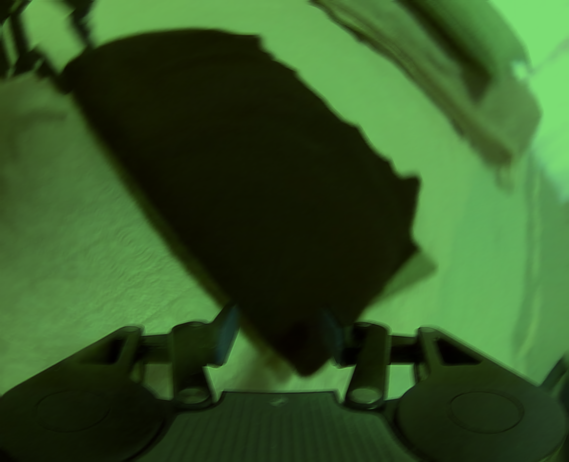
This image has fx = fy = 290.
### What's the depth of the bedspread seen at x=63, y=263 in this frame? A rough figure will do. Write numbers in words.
fifteen centimetres

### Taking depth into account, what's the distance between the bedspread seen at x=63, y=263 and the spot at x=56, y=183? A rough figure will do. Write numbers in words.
six centimetres

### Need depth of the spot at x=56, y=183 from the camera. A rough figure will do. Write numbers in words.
seventeen centimetres

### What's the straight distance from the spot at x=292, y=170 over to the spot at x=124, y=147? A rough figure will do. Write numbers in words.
fourteen centimetres

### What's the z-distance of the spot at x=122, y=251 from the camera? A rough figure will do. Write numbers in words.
seventeen centimetres

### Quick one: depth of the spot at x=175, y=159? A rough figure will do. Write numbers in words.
twenty-one centimetres

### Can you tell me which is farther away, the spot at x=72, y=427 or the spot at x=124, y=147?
the spot at x=124, y=147

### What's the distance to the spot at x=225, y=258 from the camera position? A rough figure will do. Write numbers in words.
twenty centimetres

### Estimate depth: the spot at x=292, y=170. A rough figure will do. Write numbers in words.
twenty-five centimetres

